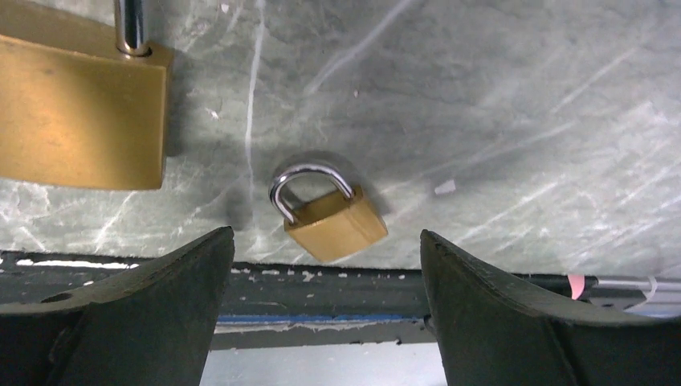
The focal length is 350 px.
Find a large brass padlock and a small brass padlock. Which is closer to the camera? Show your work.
Large brass padlock: pixel (86, 72), depth ≈ 7.7 cm
Small brass padlock: pixel (334, 225), depth ≈ 14.4 cm
Comparison: 7.7 < 14.4
Closer to the camera: large brass padlock
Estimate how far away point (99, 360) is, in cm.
6.8
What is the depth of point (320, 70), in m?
0.103
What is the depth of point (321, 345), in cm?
29.4
